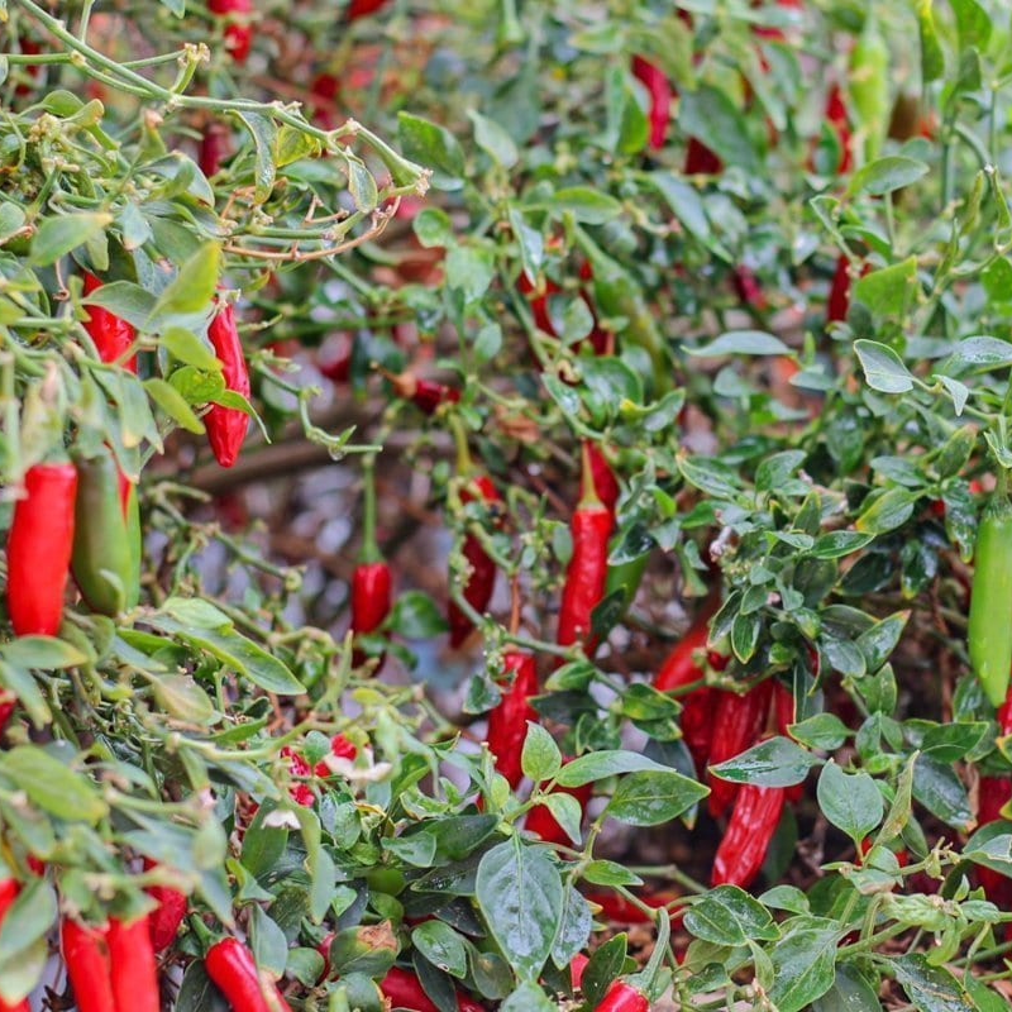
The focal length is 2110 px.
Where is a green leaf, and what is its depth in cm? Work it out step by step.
Position in the image: (521, 902)
Endpoints: (511, 839), (530, 978)
Apparent span = √((530 - 511)² + (978 - 839)²) = 140 px
Actual span ≈ 5.2 cm
Distance = focal length × actual span / apparent span = 2110 × 5.2 / 140 = 78.4 cm
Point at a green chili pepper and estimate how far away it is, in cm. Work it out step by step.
Position in the image: (994, 598)
Endpoints: (992, 705), (999, 495)
Apparent span = √((999 - 992)² + (705 - 495)²) = 210 px
Actual span ≈ 8.6 cm
Distance = focal length × actual span / apparent span = 2110 × 8.6 / 210 = 86.4 cm
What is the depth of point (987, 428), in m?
0.85
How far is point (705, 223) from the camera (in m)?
1.01
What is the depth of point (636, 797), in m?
0.83
